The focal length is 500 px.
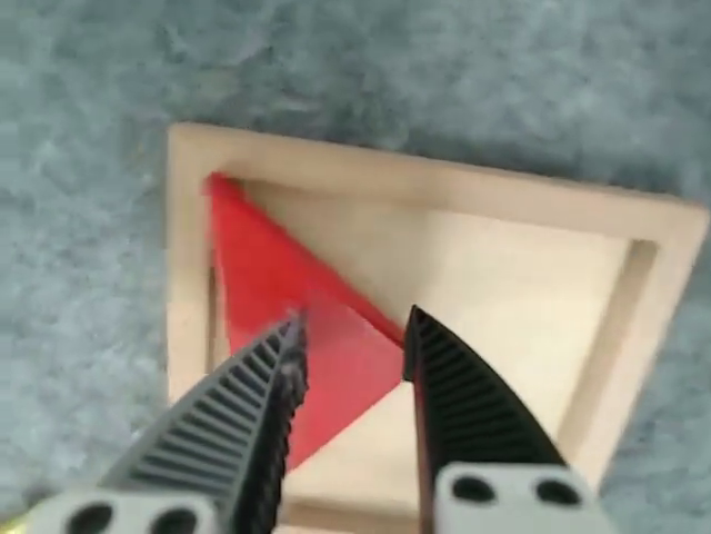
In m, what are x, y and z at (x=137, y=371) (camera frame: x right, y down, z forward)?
(-0.062, 0.029, 0.143)

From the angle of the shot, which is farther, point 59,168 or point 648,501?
point 648,501

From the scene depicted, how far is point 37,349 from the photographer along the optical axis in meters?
0.141

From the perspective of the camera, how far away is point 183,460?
0.265 feet

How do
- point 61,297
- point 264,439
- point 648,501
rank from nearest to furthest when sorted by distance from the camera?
point 264,439 < point 61,297 < point 648,501

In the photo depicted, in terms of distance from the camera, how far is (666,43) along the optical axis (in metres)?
0.110

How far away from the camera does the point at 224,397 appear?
0.094 m

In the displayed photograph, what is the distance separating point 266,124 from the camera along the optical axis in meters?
0.117

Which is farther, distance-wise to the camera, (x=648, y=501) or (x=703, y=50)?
(x=648, y=501)

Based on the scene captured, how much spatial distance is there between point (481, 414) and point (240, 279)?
6.3cm

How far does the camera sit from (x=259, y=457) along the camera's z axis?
0.280ft

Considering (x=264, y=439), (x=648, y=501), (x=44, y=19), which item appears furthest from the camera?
(x=648, y=501)

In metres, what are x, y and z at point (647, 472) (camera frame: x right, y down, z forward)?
(0.092, 0.064, 0.158)

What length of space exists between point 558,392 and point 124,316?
0.124 metres

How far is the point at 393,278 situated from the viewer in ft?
0.432

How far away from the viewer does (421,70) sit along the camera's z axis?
0.112 meters

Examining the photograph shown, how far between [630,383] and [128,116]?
14.5cm

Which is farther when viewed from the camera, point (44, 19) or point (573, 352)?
point (573, 352)

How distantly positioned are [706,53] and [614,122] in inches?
0.92

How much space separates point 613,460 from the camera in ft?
0.510

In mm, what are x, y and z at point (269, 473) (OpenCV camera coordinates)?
(-15, 36, 89)

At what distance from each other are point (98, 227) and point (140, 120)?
0.030 metres

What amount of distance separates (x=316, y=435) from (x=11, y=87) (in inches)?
4.46
